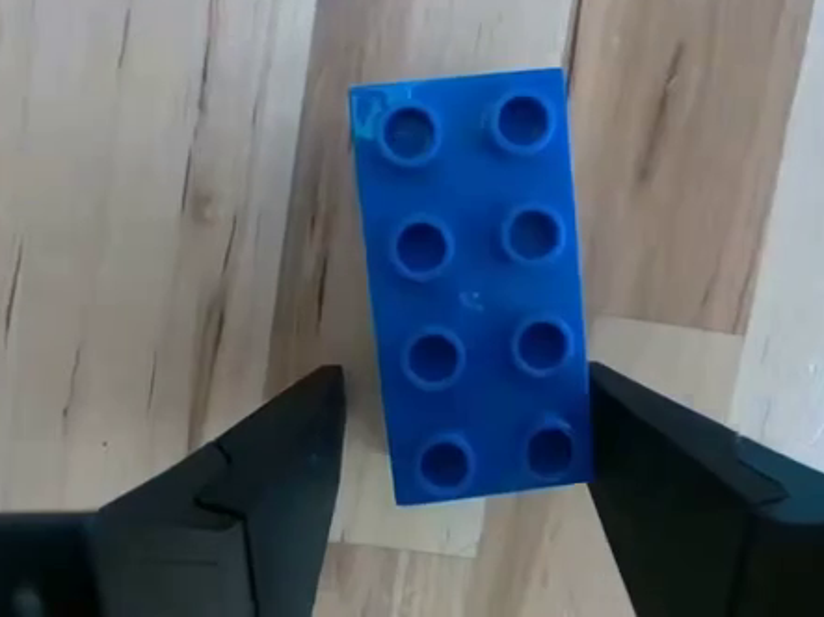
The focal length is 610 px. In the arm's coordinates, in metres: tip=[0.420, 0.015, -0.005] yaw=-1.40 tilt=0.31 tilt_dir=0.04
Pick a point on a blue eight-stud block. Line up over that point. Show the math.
Blue eight-stud block: pixel (471, 283)
Going straight down, the gripper lands at: (464, 384)
Error right in the picture ≈ -0.002 m
Error up in the picture ≈ 0.020 m
Picture right, in the arm's axes = (cos(yaw), sin(yaw)) = (cos(-1.40), sin(-1.40)) = (0.170, -0.985)
Picture up, in the arm's axes = (-sin(yaw), cos(yaw)) = (0.985, 0.170)
Move = error right × picture right + error up × picture up = -0.002 × (0.170, -0.985) + 0.020 × (0.985, 0.170) = (0.019, 0.005) m
Goal = tip + move = (0.420, 0.015) + (0.019, 0.005) = (0.439, 0.020) m
Length of the move = √(0.019² + 0.005²) = 0.01965 m
Lined up before moving (within 0.02 m)? 0.01965 < 0.02, so yes
